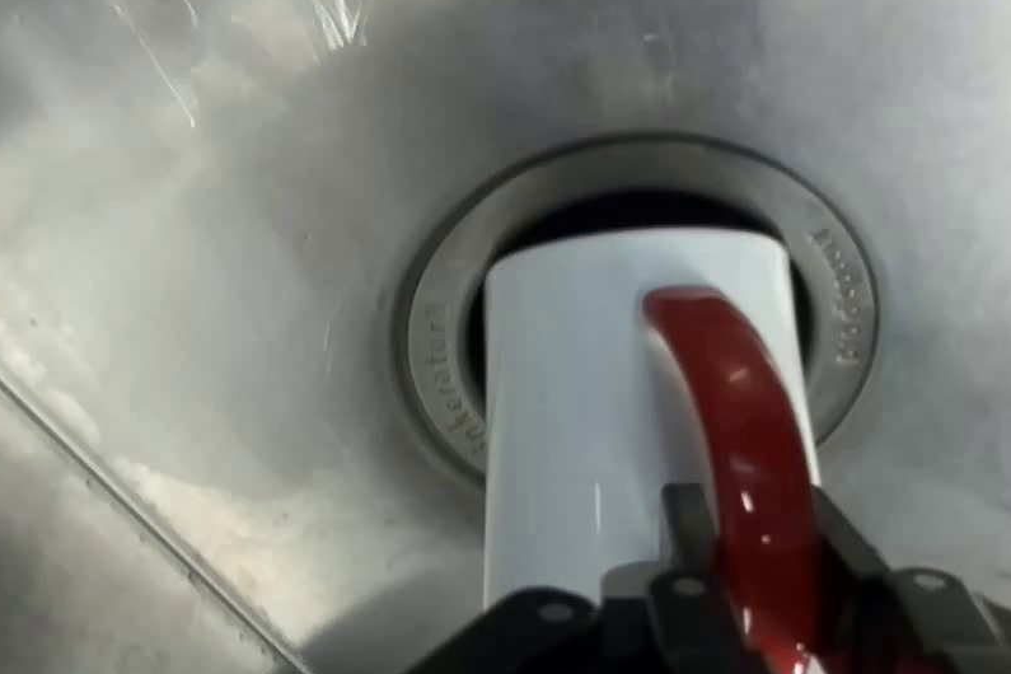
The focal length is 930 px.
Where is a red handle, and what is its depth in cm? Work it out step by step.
Position in the image: (715, 343)
Endpoints: (713, 493), (807, 465)
Size in the image = √((807 - 713)² + (493 - 465)²) = 98 px
Real size ≈ 1.6 cm
Distance = focal length · real size / size in the image = 930 · 1.6 / 98 = 15.2 cm
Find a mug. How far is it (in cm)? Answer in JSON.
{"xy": [642, 324], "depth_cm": 18.2}
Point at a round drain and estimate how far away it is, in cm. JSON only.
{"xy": [613, 185], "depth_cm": 19.5}
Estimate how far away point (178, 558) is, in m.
0.268
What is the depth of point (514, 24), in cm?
17.0
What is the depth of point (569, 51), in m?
0.174
